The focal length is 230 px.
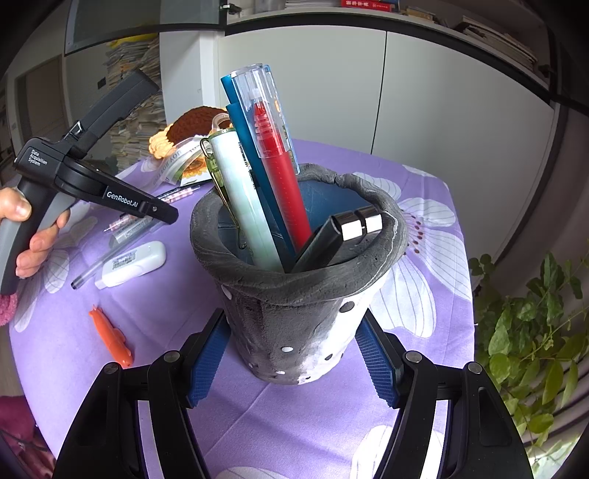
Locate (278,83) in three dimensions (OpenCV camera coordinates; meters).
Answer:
(-0.041, -0.486, 0.521)

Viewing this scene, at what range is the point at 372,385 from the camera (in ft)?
0.370

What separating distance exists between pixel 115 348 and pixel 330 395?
0.468 feet

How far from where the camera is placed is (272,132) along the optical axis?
6.4 centimetres

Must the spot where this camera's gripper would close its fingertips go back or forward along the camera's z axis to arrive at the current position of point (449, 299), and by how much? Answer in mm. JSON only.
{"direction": "forward", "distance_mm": 28}

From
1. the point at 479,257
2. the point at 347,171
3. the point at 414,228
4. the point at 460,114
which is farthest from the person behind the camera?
the point at 479,257

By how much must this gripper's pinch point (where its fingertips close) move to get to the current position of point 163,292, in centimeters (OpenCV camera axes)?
(-10.2, -0.5, 2.7)

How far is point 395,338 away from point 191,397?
8.2cm

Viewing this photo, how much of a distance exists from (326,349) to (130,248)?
21.4cm

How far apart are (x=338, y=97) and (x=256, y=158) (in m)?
0.580

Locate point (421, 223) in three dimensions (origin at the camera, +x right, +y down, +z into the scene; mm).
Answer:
(149, -33, 231)

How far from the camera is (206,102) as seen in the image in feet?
1.946

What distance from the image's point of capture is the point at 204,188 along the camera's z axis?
0.263m

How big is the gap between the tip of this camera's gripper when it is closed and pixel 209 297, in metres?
0.067

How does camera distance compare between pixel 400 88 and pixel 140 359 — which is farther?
pixel 400 88

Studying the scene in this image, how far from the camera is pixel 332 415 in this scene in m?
0.101

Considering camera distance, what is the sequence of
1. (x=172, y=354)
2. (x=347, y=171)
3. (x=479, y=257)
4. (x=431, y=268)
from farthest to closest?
(x=479, y=257), (x=347, y=171), (x=431, y=268), (x=172, y=354)

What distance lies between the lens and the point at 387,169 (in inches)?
13.38

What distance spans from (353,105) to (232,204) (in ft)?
1.918

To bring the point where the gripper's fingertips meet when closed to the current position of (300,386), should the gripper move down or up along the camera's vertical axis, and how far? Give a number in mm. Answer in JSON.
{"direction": "down", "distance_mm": 40}

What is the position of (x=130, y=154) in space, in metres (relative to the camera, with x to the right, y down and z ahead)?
(-1.024, -0.622, 1.074)

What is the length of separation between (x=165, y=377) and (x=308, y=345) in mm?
51

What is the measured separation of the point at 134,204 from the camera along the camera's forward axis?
0.419 feet

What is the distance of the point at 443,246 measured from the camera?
204 millimetres

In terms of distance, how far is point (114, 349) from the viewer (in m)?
0.109

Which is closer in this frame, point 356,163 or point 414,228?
point 414,228

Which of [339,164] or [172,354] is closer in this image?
[172,354]
